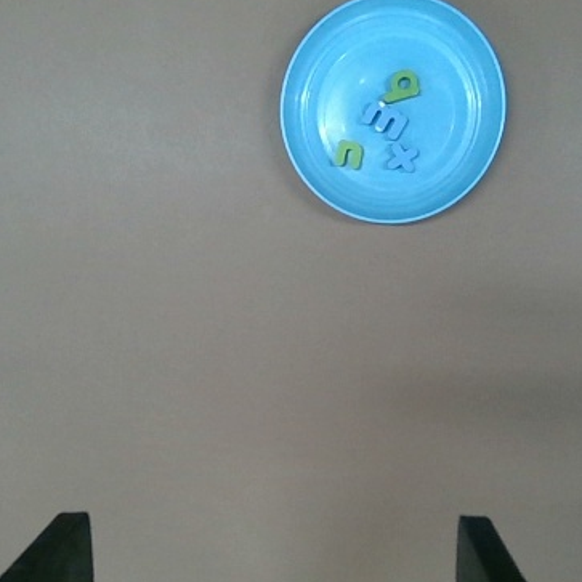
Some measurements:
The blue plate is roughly 20 cm across.
